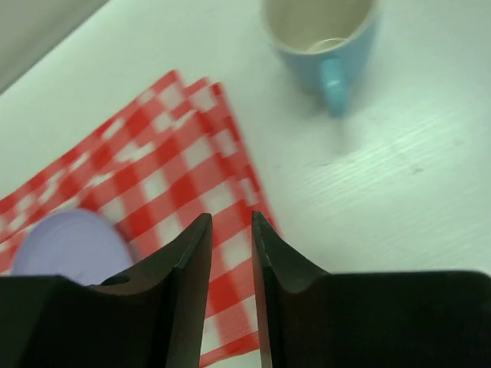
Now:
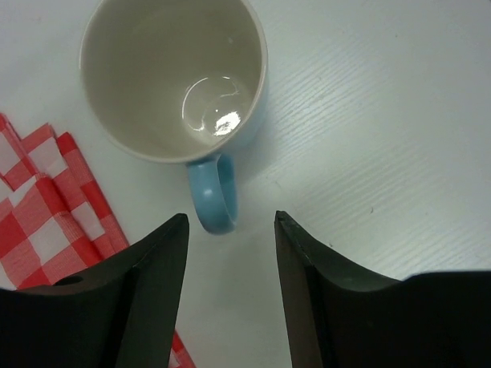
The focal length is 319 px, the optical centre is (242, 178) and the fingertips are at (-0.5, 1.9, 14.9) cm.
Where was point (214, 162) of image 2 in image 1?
[339, 58]
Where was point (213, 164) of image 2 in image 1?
[337, 61]
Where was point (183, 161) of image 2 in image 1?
[311, 54]
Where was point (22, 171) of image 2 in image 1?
[184, 107]
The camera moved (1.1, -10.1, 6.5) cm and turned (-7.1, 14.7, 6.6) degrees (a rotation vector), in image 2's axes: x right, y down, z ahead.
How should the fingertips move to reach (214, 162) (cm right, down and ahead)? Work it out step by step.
In image 1: (339, 58)
Lens distortion: small
Without the rotation = (339, 58) rotated by (7.1, -14.7, -6.6) degrees = (241, 10)
Parallax in y = 10 - 162 = -152 px
Pixels from centre = 10 - 178 = -168 px
Depth = (focal length * move down - pixels from centre * move ahead) / parallax = (319 * (-10.1) - (-168) * 6.5) / (-152) = (-3221.9 - (-1092)) / (-152) = -2129.9 / (-152) = 14.0 cm
Right of the camera = (x - centre x) * depth / focal length = (214 - 242) * 14.0 / 319 = -1.2 cm
Down from the camera = (y - centre y) * depth / focal length = (162 - 178) * 14.0 / 319 = -0.7 cm
From the fingertips = (right, down, depth) - fingertips = (-1.2, -0.7, 14.0) - (-0.5, 1.9, 14.9) = (-0.7, -2.6, -0.9) cm
Between the fingers? no
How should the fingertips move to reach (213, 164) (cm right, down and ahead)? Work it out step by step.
In image 1: (337, 61)
Lens distortion: small
Without the rotation = (337, 61) rotated by (7.1, -14.7, -6.6) degrees = (239, 13)
Parallax in y = 13 - 164 = -151 px
Pixels from centre = 13 - 178 = -165 px
Depth = (focal length * move down - pixels from centre * move ahead) / parallax = (319 * (-10.1) - (-165) * 6.5) / (-151) = (-3221.9 - (-1072.5)) / (-151) = -2149.4 / (-151) = 14.2 cm
Right of the camera = (x - centre x) * depth / focal length = (213 - 242) * 14.2 / 319 = -1.3 cm
Down from the camera = (y - centre y) * depth / focal length = (164 - 178) * 14.2 / 319 = -0.6 cm
From the fingertips = (right, down, depth) - fingertips = (-1.3, -0.6, 14.2) - (-0.5, 1.9, 14.9) = (-0.8, -2.5, -0.7) cm
Between the fingers? no
